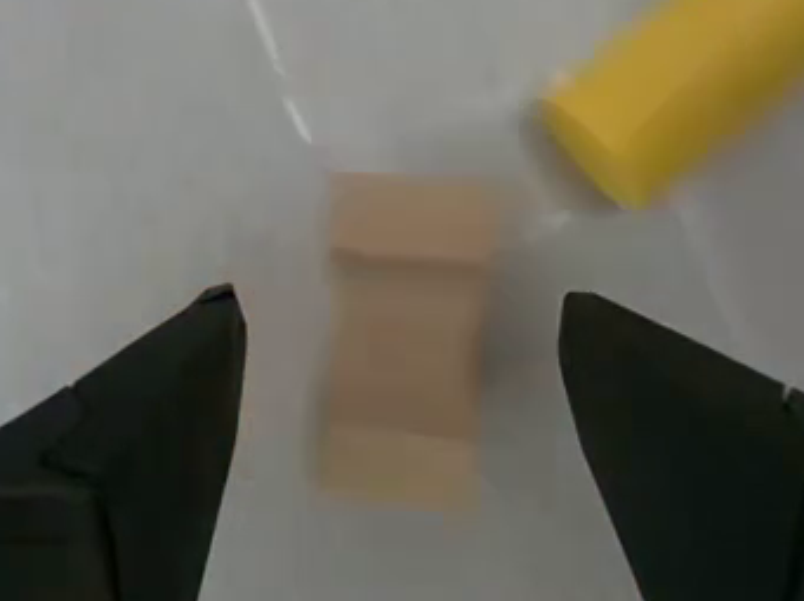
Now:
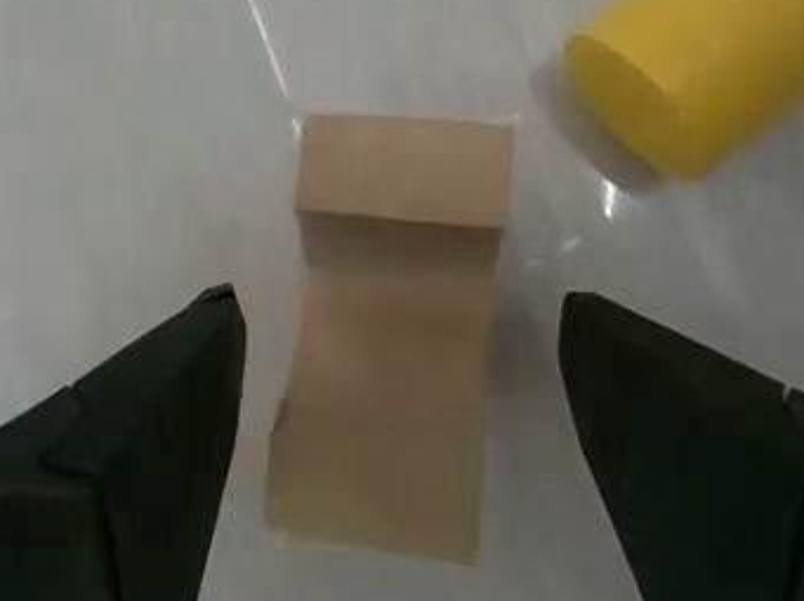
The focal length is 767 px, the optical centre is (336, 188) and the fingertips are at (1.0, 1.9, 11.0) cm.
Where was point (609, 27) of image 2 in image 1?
[570, 92]
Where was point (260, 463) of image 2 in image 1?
[289, 438]
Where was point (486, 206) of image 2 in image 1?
[477, 247]
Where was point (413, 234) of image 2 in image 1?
[423, 255]
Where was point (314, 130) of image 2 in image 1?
[339, 183]
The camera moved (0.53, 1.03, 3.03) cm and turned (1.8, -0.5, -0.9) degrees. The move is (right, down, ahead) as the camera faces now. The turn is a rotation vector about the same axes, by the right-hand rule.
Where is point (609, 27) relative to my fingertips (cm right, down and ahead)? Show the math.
Match in image 1: (570, 92)
Lens distortion: small
With the camera's turn undone = (570, 92) rotated by (-1.8, 0.5, 0.9) degrees = (578, 120)
Shift in y = 120 - 27 = 93 px
Pixels from centre = 120 - 188 = -68 px
Depth = (focal length * move down - pixels from centre * move ahead) / shift = (767 * 1.03 - (-68) * 3.03) / 93 = (790.01 - (-206.04)) / 93 = 996.05 / 93 = 10.7 cm
Right of the camera = (x - centre x) * depth / focal length = (609 - 336) * 10.7 / 767 = 3.8 cm
Down from the camera = (y - centre y) * depth / focal length = (27 - 188) * 10.7 / 767 = -2.2 cm
From the fingertips = (right, down, depth) - fingertips = (3.8, -2.2, 10.7) - (1.0, 1.9, 11.0) = (2.8, -4.1, -0.3) cm
Between the fingers? no
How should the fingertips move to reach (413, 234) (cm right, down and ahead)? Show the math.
Match in image 1: (423, 255)
Lens distortion: small
With the camera's turn undone = (423, 255) rotated by (-1.8, 0.5, 0.9) degrees = (429, 281)
Shift in y = 281 - 234 = 47 px
Pixels from centre = 281 - 188 = 93 px
Depth = (focal length * move down - pixels from centre * move ahead) / shift = (767 * 1.03 - 93 * 3.03) / 47 = (790.01 - 281.79) / 47 = 508.22 / 47 = 10.8 cm
Right of the camera = (x - centre x) * depth / focal length = (413 - 336) * 10.8 / 767 = 1.1 cm
Down from the camera = (y - centre y) * depth / focal length = (234 - 188) * 10.8 / 767 = 0.6 cm
From the fingertips = (right, down, depth) - fingertips = (1.1, 0.6, 10.8) - (1.0, 1.9, 11.0) = (0.1, -1.3, -0.2) cm
Between the fingers? maybe
